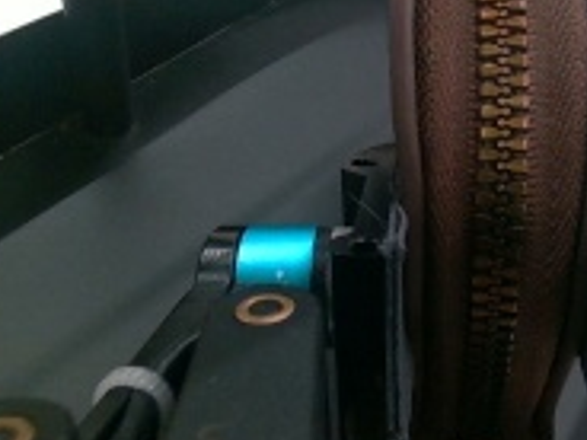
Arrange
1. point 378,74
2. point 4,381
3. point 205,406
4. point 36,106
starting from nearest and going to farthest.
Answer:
point 205,406
point 4,381
point 36,106
point 378,74

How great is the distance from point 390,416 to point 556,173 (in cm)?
3.6

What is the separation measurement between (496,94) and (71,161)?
0.125 m

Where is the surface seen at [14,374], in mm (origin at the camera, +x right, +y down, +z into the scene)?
(-51, 29, 142)

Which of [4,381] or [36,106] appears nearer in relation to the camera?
[4,381]

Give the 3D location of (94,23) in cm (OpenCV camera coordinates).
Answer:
(-4.2, -4.2, 15.8)

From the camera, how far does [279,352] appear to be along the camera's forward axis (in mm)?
68

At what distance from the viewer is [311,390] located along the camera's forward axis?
0.062 metres

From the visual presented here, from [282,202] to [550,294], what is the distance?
0.327ft

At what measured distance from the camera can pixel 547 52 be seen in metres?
0.075

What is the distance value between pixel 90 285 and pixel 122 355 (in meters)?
0.019

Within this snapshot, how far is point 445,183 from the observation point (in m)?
0.079

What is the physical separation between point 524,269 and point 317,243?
2.7cm

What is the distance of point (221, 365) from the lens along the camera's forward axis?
68mm

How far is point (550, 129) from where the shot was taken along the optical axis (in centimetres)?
7.6

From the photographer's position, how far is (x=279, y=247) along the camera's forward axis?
0.092 metres

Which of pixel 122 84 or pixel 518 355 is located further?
pixel 122 84

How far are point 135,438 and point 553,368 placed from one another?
5.3cm

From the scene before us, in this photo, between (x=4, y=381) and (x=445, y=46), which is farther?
(x=4, y=381)

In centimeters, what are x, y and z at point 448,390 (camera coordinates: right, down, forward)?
(2.0, 2.2, 8.8)

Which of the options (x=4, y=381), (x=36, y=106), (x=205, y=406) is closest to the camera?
(x=205, y=406)

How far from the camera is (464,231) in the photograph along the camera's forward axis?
3.14 inches

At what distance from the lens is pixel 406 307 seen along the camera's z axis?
0.283ft
